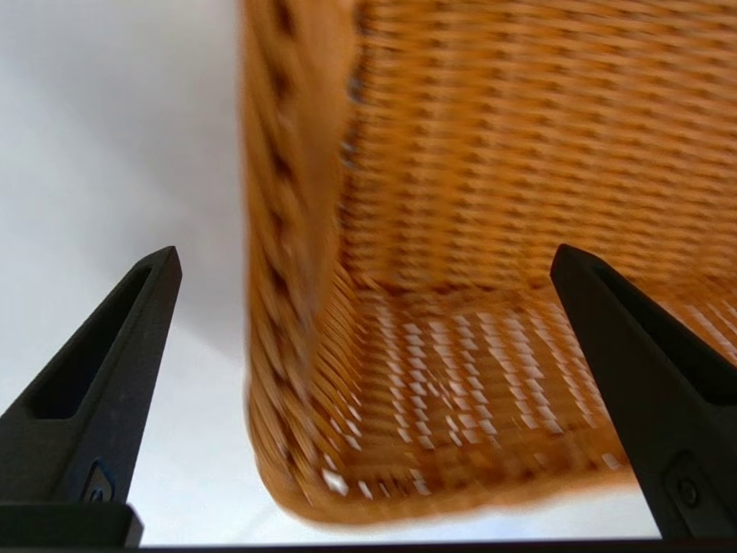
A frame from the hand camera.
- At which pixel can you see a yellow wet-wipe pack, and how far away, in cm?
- I'd need a view that shows the yellow wet-wipe pack, and this one doesn't.
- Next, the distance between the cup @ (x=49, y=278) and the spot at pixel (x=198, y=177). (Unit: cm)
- I don't see the cup anywhere in the frame.
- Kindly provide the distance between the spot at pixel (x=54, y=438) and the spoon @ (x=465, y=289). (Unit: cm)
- The camera can't see the spoon from here.
